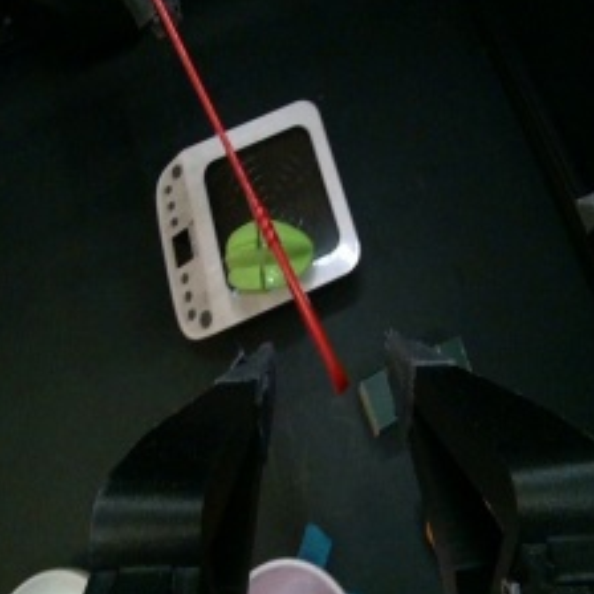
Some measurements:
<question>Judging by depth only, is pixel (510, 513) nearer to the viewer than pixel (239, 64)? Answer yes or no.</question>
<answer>Yes.</answer>
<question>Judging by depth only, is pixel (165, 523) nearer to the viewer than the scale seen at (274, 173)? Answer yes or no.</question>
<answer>Yes.</answer>
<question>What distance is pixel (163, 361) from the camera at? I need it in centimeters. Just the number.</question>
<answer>40.0</answer>
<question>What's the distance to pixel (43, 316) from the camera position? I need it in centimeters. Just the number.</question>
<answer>42.3</answer>
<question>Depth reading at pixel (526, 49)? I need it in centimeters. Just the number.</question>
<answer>42.5</answer>
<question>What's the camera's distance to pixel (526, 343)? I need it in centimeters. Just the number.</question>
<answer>37.1</answer>
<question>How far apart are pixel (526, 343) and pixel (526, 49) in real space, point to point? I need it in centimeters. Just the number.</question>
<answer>23.4</answer>
